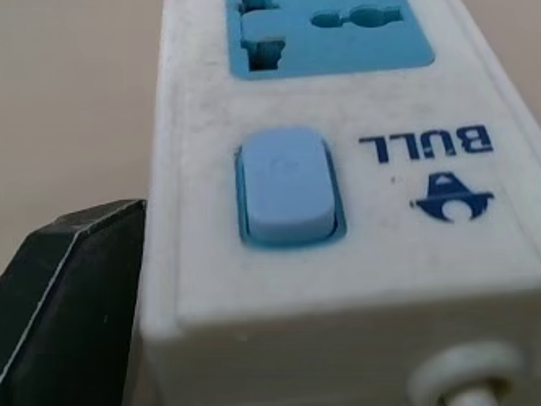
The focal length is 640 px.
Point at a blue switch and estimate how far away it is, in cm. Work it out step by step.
Pixel: (289, 203)
Edges: (240, 190), (334, 183)
Size in the image = sqrt((334 - 240)^2 + (190 - 183)^2) = 94 px
Real size ≈ 1.1 cm
Distance from the camera = focal length * real size / size in the image = 640 * 1.1 / 94 = 7.5 cm
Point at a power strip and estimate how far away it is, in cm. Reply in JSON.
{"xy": [376, 244], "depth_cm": 7.3}
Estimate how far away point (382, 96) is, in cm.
9.1
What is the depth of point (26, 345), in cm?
6.1
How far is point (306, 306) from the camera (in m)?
0.07
